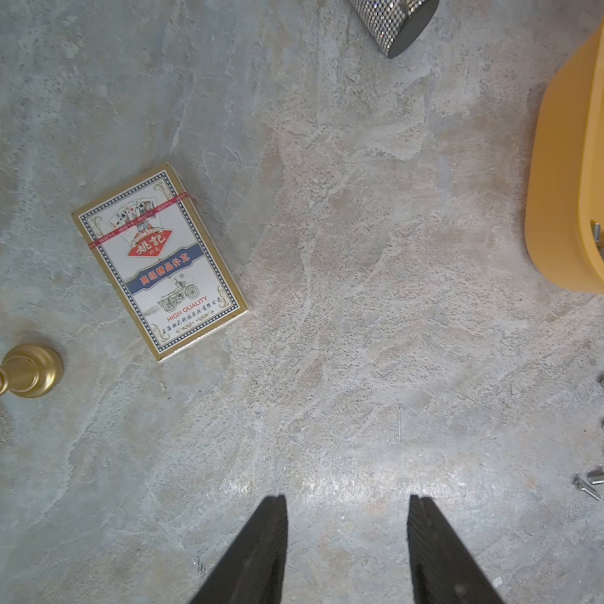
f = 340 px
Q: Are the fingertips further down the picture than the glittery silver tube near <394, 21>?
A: yes
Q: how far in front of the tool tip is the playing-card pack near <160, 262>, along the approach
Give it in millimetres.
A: 115 mm
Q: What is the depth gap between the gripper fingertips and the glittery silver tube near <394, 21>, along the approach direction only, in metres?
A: 0.164 m
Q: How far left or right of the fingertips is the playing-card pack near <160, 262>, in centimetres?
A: 10.5 cm left
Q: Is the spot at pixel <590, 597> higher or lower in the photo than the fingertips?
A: lower
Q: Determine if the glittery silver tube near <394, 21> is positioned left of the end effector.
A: no
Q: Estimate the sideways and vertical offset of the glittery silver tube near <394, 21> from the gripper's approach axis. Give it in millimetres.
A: 22 mm right, 137 mm up
